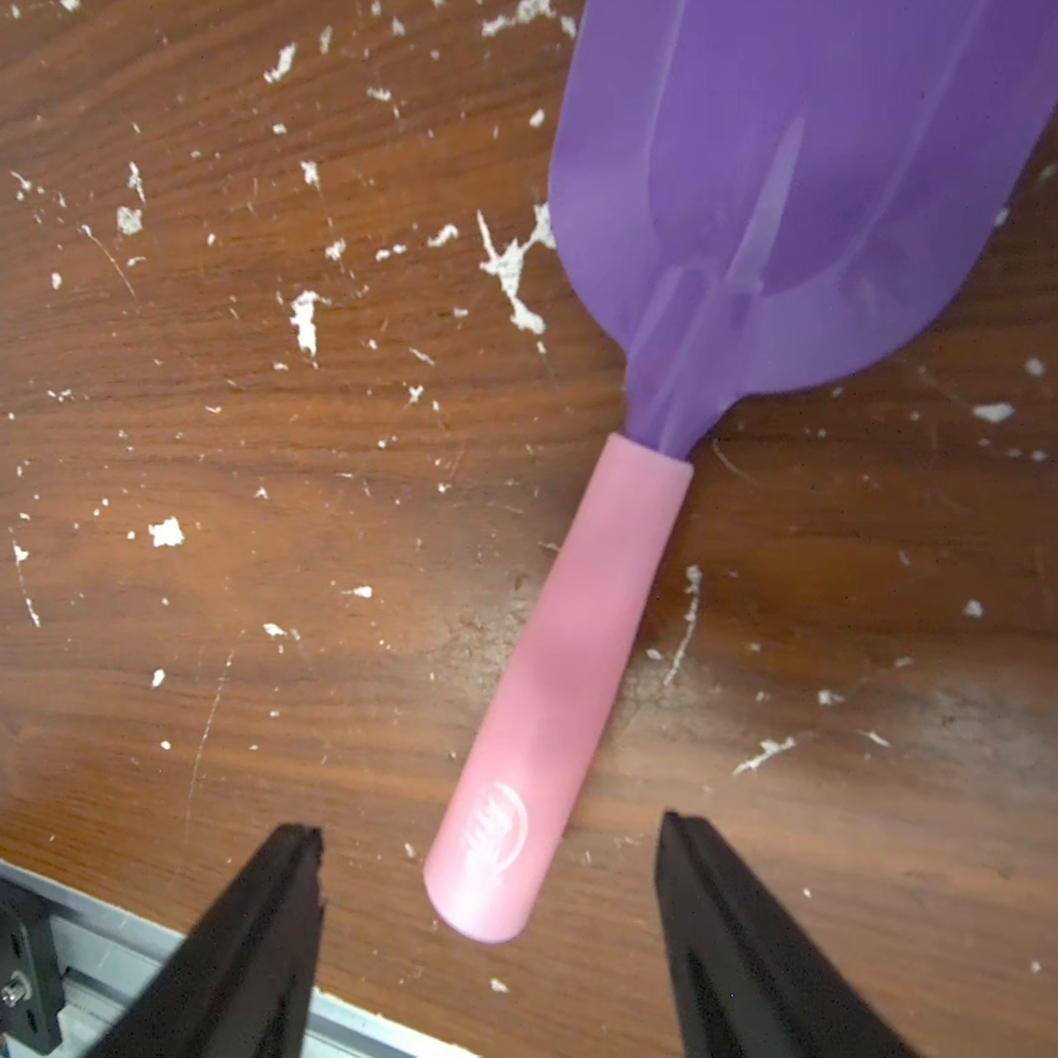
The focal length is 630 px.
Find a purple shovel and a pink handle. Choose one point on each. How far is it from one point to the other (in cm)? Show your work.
Purple shovel: pixel (808, 99), depth ≈ 10.5 cm
Pink handle: pixel (529, 761), depth ≈ 12.8 cm
Offset in the image plane ≈ 12.1 cm
Depth offset = 12.8 - 10.5 = 2.3 cm
Straight-line distance = √(offset in the image plane² + depth offset²) = √(12.1² + 2.3²) = 12.3 cm
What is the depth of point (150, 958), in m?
0.244
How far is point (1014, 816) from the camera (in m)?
0.115
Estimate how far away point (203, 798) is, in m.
0.217
